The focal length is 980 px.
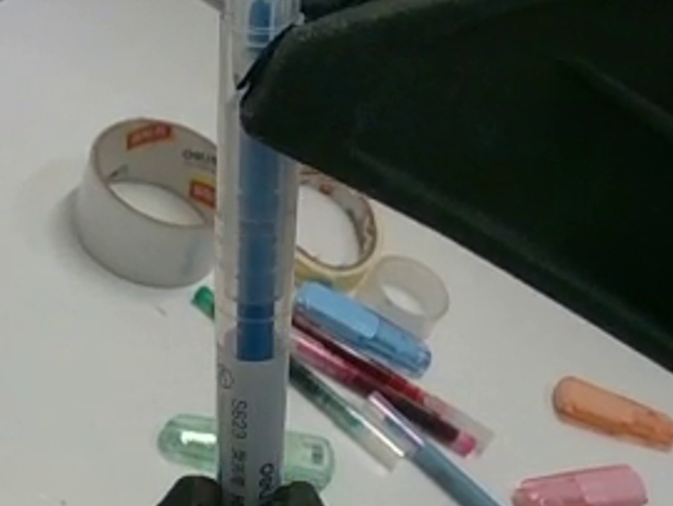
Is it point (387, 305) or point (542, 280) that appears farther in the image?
point (387, 305)

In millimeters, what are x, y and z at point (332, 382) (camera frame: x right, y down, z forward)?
(-2, 70, 521)

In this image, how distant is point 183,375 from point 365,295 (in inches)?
5.22

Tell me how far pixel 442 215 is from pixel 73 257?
41.7 cm

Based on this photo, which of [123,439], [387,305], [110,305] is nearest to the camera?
[123,439]

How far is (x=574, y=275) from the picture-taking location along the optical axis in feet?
0.41

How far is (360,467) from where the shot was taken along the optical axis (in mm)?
490

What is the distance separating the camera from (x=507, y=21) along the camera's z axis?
110 mm

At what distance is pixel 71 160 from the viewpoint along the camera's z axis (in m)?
0.56

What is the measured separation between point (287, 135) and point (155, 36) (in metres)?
0.59

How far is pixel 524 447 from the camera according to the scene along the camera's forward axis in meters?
0.55

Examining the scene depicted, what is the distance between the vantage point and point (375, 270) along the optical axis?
584mm

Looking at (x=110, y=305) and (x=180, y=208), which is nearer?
(x=110, y=305)

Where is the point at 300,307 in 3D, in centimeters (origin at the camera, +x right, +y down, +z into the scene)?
(-2.0, 3.1, 53.6)

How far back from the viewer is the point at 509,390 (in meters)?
0.57

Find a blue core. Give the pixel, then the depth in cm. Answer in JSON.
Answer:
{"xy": [257, 205], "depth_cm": 12.6}

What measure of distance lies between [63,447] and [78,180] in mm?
176

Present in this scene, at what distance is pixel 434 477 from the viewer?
50.4cm
